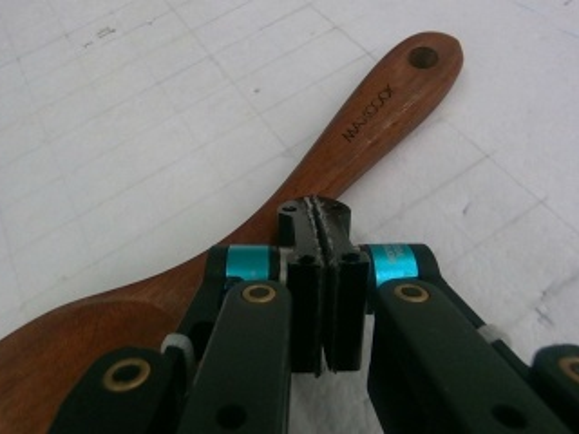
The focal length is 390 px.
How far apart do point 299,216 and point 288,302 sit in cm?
2.7

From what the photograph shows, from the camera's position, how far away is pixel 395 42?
14.7cm

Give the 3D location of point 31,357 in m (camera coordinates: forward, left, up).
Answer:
(0.080, 0.054, -0.030)

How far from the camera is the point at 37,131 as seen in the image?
147 mm

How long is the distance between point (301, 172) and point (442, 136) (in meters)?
0.053

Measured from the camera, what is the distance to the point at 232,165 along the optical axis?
12.9 cm

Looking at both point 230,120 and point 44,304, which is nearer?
point 44,304

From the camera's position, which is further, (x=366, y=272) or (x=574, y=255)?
(x=574, y=255)

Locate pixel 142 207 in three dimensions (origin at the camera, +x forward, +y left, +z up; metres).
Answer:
(0.125, 0.048, 0.003)

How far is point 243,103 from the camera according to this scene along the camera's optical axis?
14.1cm

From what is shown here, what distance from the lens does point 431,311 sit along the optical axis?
64 mm

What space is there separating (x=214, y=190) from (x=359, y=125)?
0.162ft

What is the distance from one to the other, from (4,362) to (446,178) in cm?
12.1

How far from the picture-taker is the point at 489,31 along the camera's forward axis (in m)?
0.145

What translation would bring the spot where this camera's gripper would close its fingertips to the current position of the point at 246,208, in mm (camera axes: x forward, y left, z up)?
(8, 16, 9)

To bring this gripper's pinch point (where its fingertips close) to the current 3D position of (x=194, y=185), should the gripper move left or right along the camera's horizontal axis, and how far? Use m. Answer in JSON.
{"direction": "left", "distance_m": 0.034}

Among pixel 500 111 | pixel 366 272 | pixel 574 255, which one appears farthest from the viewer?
pixel 500 111

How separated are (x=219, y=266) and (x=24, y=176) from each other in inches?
4.11

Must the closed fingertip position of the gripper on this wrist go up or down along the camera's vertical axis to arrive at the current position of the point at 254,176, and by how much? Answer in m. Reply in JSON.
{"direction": "up", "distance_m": 0.019}

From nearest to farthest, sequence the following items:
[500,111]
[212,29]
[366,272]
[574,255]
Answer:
[366,272], [574,255], [500,111], [212,29]

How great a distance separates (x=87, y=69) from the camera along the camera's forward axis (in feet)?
0.525

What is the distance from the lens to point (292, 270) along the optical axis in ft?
0.236

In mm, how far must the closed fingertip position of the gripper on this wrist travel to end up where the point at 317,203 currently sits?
23

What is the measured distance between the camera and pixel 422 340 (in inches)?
2.26

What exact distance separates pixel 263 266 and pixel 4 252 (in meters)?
0.099

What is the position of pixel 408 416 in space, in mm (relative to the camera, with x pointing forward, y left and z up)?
(63, -19, -32)

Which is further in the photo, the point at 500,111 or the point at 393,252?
the point at 500,111
